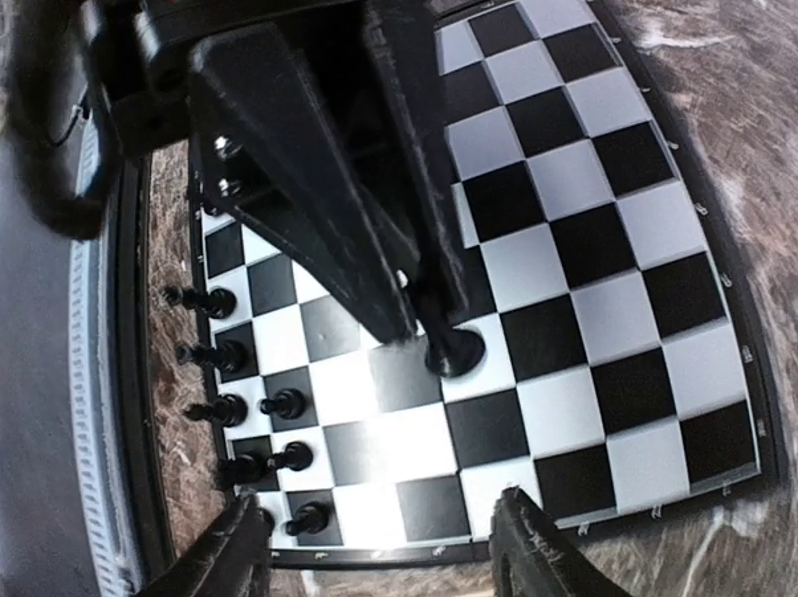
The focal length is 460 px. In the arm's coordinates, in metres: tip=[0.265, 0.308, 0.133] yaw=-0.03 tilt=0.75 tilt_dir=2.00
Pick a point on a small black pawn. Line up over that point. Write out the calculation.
Small black pawn: at (286, 404)
Going straight down, the gripper lands at: (469, 449)
Offset right in the picture ≈ -0.089 m
Offset up in the picture ≈ 0.019 m
Picture right, in the arm's axes = (cos(yaw), sin(yaw)) = (cos(-0.03), sin(-0.03)) = (1.000, -0.030)
Picture up, in the arm's axes = (-sin(yaw), cos(yaw)) = (0.030, 1.000)
Move = offset right * picture right + offset up * picture up = -0.089 * (1.000, -0.030) + 0.019 * (0.030, 1.000) = (-0.088, 0.022) m
Goal = tip + move = (0.265, 0.308) + (-0.088, 0.022) = (0.177, 0.330) m
Length of the move = sqrt((-0.088)^2 + 0.022^2) = 0.091 m
Lined up already (within 0.02 m)? 0.091 >= 0.02, so no
